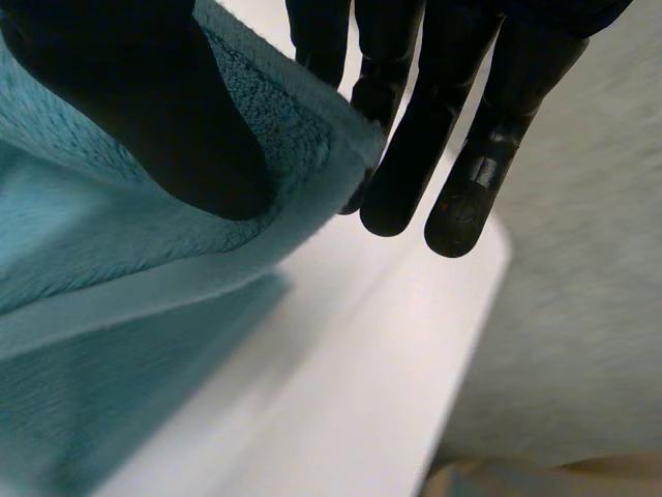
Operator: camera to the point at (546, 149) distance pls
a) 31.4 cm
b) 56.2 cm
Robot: b) 56.2 cm
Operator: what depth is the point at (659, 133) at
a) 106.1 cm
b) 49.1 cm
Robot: b) 49.1 cm
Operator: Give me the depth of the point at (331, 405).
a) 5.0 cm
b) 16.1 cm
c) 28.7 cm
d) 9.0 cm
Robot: c) 28.7 cm
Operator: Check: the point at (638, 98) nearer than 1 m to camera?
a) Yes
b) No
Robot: a) Yes
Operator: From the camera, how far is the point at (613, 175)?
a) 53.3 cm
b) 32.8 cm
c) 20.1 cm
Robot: a) 53.3 cm
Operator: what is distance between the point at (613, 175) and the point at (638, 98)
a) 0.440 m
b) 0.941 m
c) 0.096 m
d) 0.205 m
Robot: c) 0.096 m
